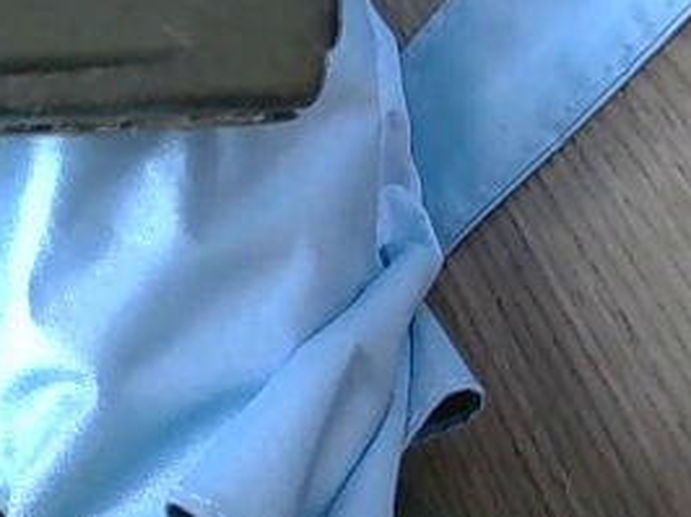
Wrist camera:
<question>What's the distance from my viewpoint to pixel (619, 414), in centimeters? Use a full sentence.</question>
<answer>In camera coordinates, pixel (619, 414) has a depth of 13.2 cm.</answer>
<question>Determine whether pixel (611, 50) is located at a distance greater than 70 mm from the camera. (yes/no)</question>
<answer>Yes</answer>
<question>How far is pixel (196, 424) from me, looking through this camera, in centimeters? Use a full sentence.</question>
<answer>Pixel (196, 424) appears at a camera distance of 10.2 cm.</answer>
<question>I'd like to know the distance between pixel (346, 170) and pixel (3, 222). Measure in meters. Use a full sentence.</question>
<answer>The distance separating pixel (346, 170) and pixel (3, 222) is roughly 0.038 m.</answer>
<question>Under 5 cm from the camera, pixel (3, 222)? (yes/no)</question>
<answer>No</answer>
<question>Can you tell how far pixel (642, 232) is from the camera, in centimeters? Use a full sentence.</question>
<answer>Relative to the camera, pixel (642, 232) sits at a depth of 13.5 cm.</answer>
